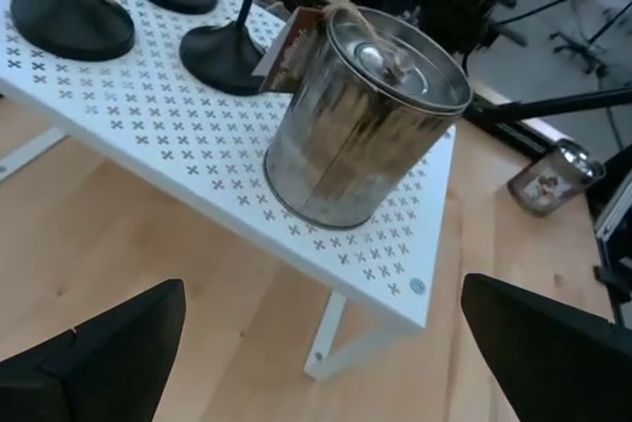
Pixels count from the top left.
How much farther forward along the gripper's axis is the tag at column 283, row 65 than the fingertips (millimetres)? 125 millimetres
Hey, is the hand aimed at the tag at column 283, row 65 to within about 30 millimetres? (Y/N) N
